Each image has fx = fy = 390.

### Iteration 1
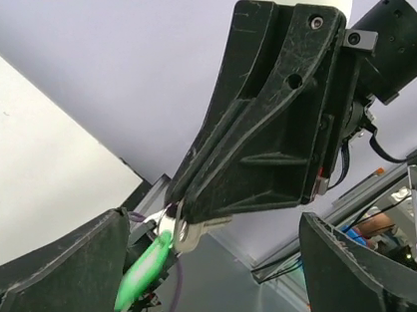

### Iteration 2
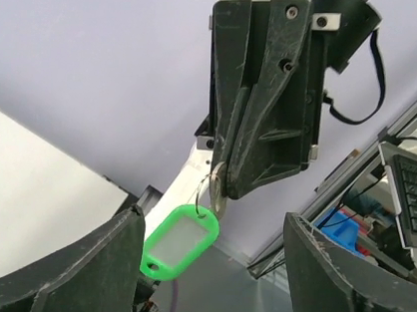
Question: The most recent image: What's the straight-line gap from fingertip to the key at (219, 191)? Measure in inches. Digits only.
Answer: 1.1

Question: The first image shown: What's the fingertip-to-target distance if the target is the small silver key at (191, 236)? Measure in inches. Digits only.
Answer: 0.8

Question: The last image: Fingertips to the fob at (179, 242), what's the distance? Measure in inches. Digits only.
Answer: 1.5

